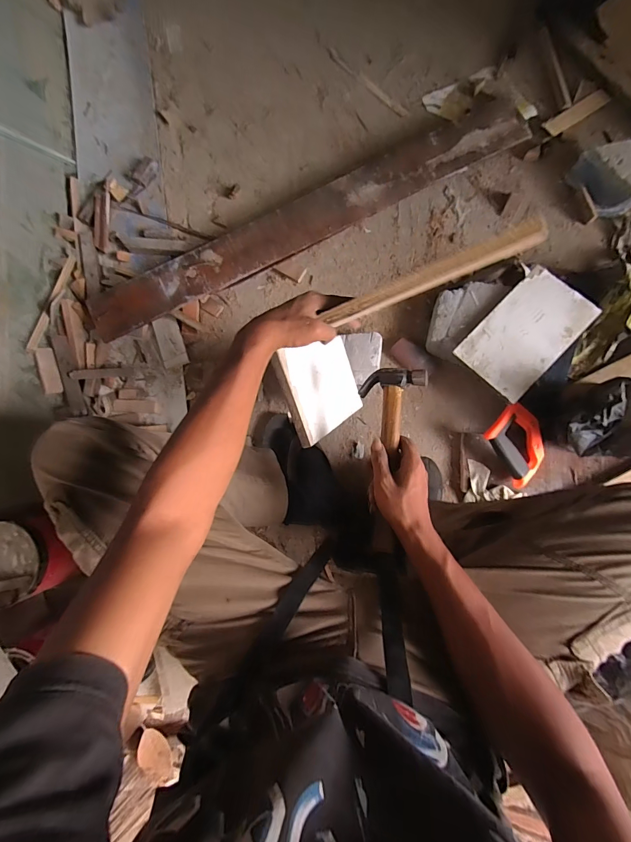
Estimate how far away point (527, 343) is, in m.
0.678
